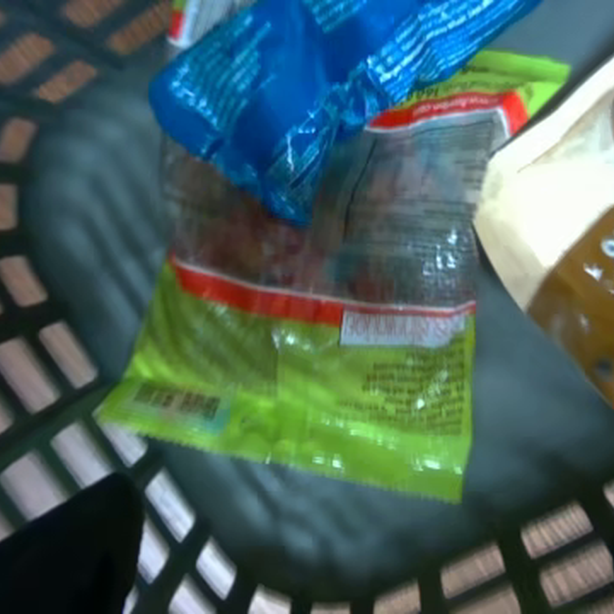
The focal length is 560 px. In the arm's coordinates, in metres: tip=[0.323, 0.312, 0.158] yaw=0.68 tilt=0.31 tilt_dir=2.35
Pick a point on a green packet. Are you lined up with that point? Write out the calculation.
Green packet: at (301, 367)
Where the gripper would land: (375, 366)
Offset right in the picture ≈ -0.026 m
Offset up in the picture ≈ -0.001 m
Picture right, in the arm's axes = (cos(yaw), sin(yaw)) = (cos(0.68), sin(0.68)) = (0.778, 0.629)
Picture up, in the arm's axes = (-sin(yaw), cos(yaw)) = (-0.629, 0.778)
Move = offset right × picture right + offset up × picture up = -0.026 × (0.778, 0.629) + (-0.001) × (-0.629, 0.778) = (-0.020, -0.017) m
Goal = tip + move = (0.323, 0.312) + (-0.020, -0.017) = (0.303, 0.295) m
Distance to move = √((-0.020)² + (-0.017)²) = 0.026 m
Lined up (within 0.02 m)? 0.026 ≥ 0.02, so no
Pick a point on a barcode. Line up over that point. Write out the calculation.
Barcode: at (183, 401)
Where the gripper would land: (375, 366)
Offset right in the picture ≈ -0.076 m
Offset up in the picture ≈ -0.021 m
Picture right, in the arm's axes = (cos(yaw), sin(yaw)) = (cos(0.68), sin(0.68)) = (0.778, 0.629)
Picture up, in the arm's axes = (-sin(yaw), cos(yaw)) = (-0.629, 0.778)
Move = offset right × picture right + offset up × picture up = -0.076 × (0.778, 0.629) + (-0.021) × (-0.629, 0.778) = (-0.046, -0.064) m
Goal = tip + move = (0.323, 0.312) + (-0.046, -0.064) = (0.277, 0.248) m
Distance to move = √((-0.046)² + (-0.064)²) = 0.079 m
Lined up before the move (within 0.02 m)? 0.079 ≥ 0.02, so no
